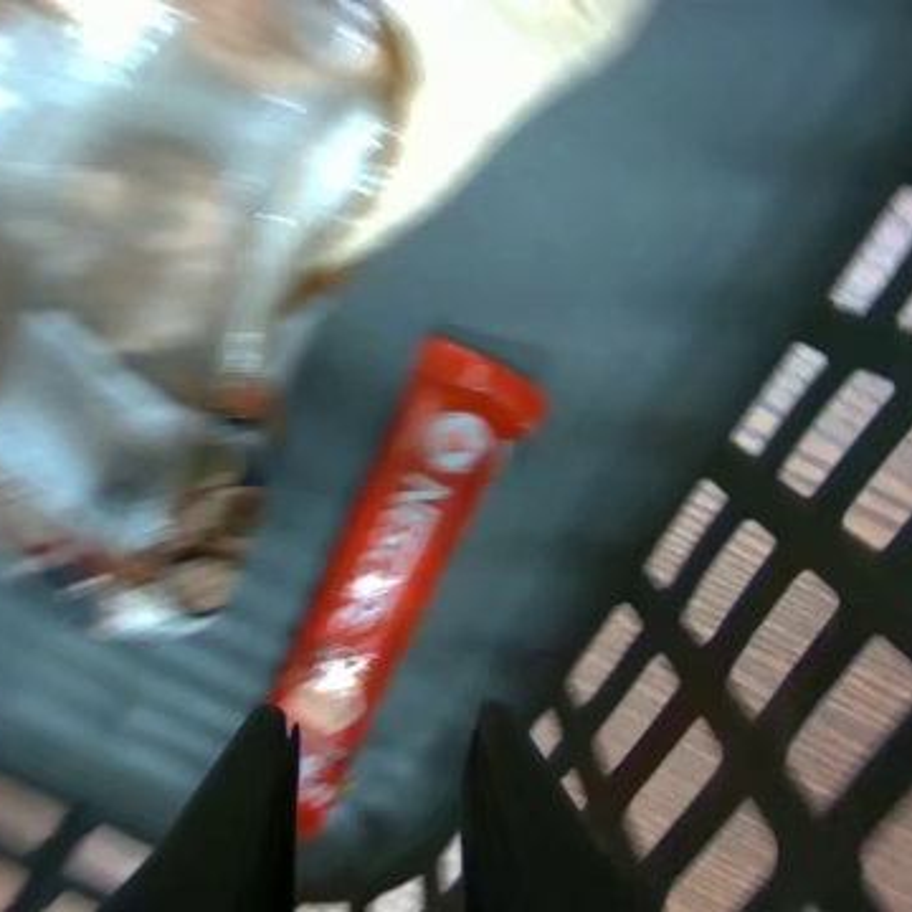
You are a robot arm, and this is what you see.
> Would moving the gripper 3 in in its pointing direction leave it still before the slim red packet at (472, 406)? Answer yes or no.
yes
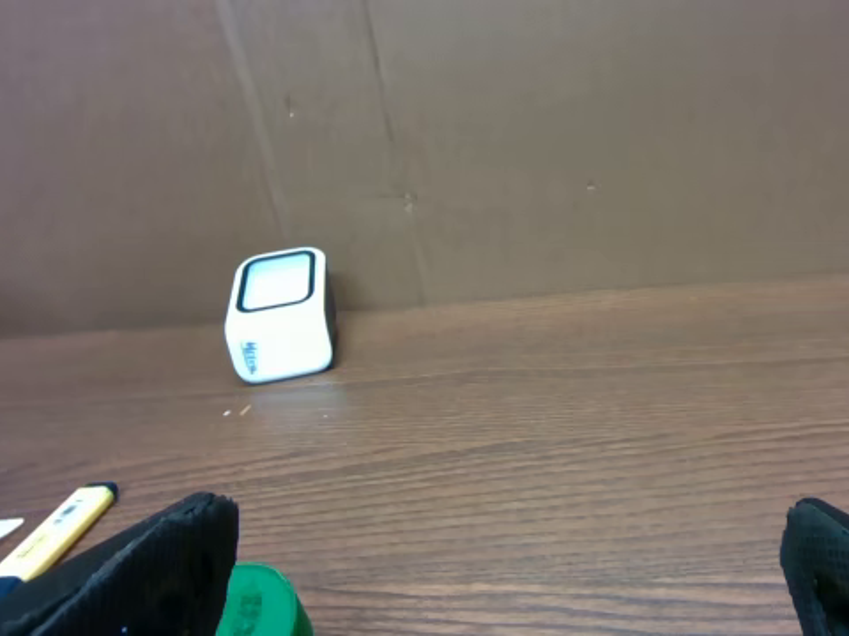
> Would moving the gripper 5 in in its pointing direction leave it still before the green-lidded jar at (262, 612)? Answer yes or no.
no
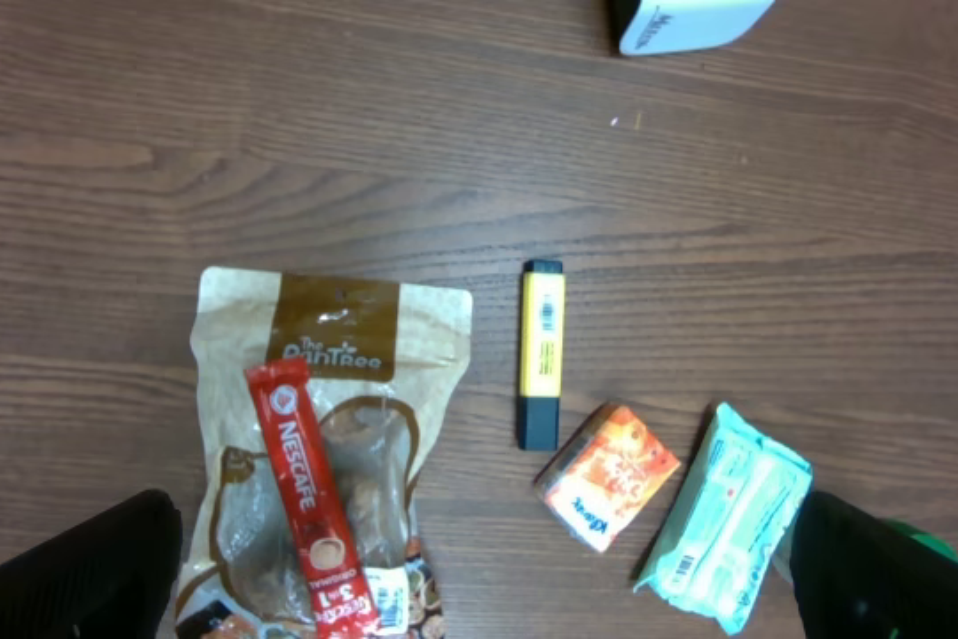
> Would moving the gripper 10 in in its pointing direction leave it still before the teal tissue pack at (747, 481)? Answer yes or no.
no
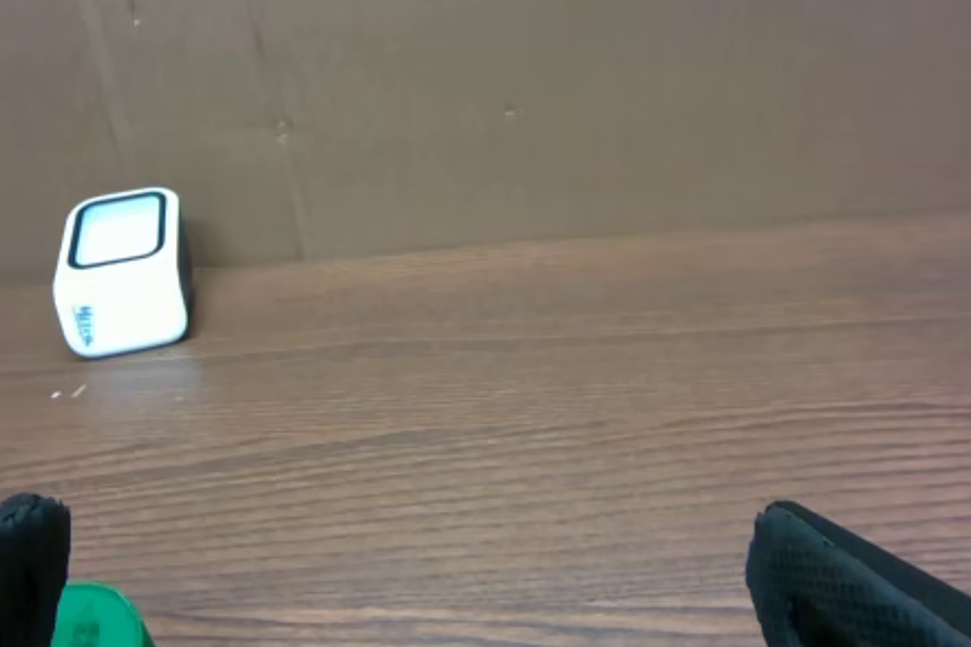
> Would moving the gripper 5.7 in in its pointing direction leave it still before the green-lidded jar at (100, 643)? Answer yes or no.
no
